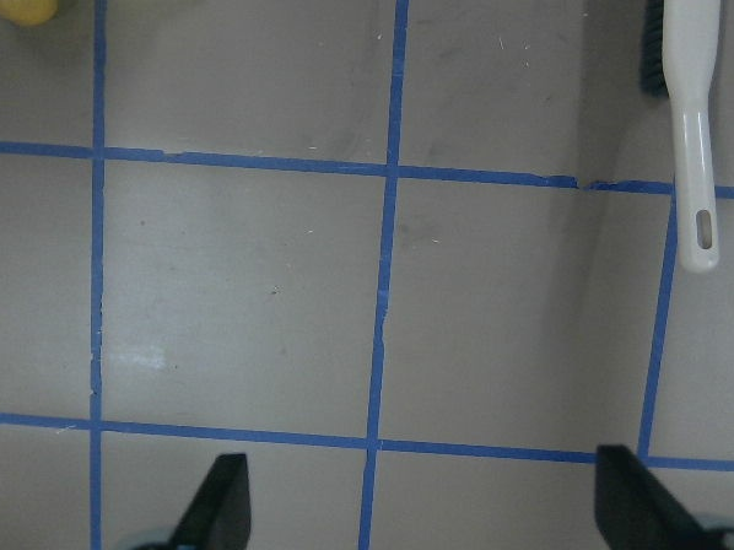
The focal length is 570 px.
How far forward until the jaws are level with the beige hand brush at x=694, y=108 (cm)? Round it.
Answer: About 26 cm.
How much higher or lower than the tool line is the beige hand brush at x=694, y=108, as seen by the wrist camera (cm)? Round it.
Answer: Up by 14 cm.
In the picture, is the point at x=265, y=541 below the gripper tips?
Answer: Yes.
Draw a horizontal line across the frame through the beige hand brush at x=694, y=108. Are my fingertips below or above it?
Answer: Below.
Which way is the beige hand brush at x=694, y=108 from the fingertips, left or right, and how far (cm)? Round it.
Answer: Right by 21 cm.
